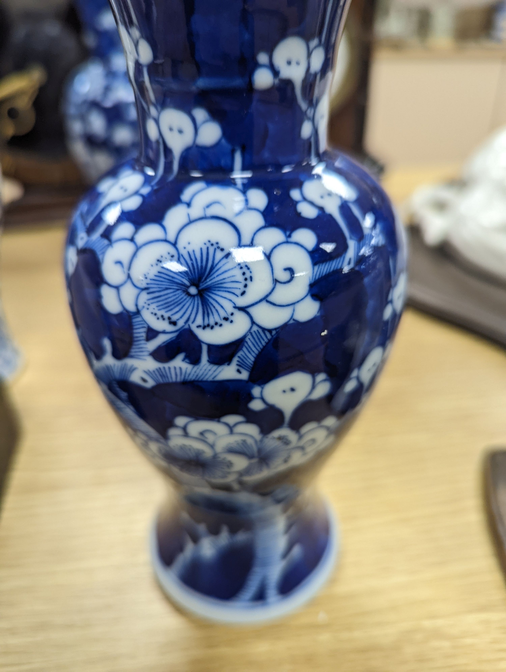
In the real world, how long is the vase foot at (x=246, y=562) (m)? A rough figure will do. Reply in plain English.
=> 0.08 m end to end.
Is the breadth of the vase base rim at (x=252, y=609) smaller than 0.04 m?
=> No
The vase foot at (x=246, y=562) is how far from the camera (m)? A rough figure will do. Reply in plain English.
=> I'd say 0.37 m.
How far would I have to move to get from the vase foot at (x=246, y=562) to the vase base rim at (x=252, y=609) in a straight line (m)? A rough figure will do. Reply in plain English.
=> It's about 0.02 m.
